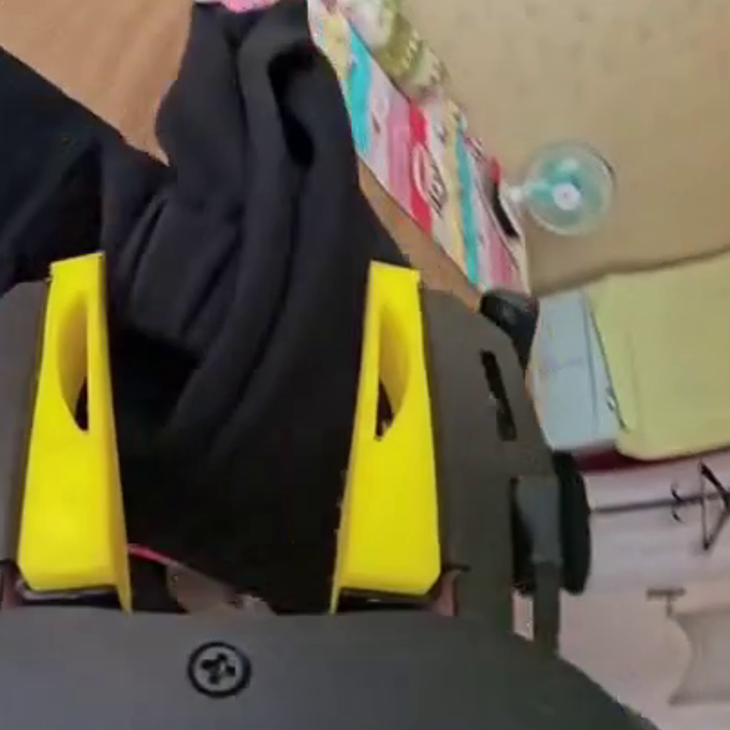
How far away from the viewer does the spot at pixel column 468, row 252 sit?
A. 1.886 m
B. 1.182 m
A. 1.886 m
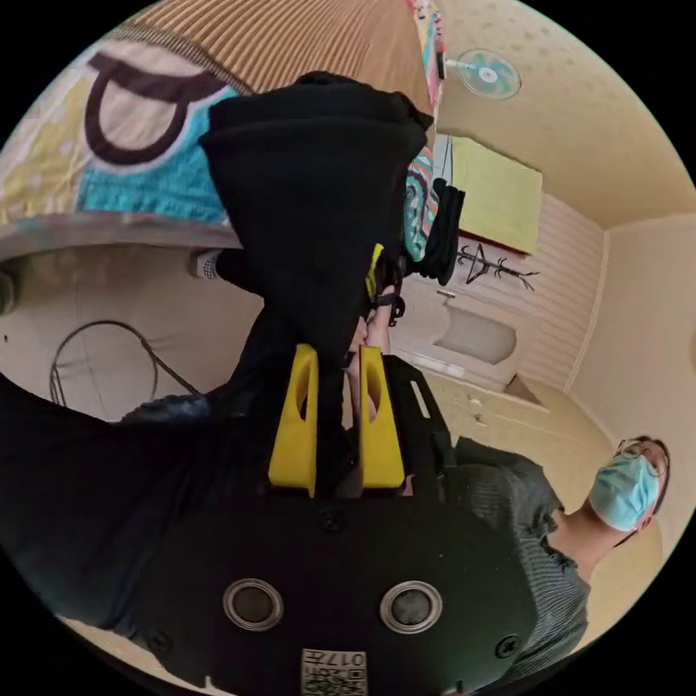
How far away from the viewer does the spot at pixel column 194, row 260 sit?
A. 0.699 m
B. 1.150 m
A. 0.699 m
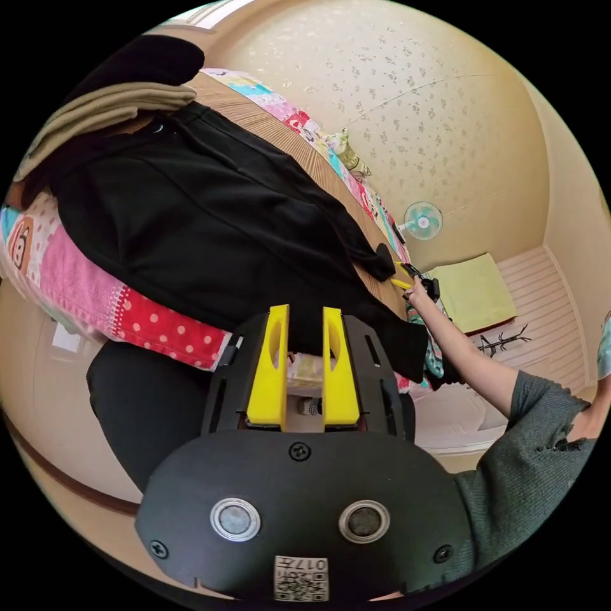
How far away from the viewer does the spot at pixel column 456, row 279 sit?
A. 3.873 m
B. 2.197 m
B. 2.197 m
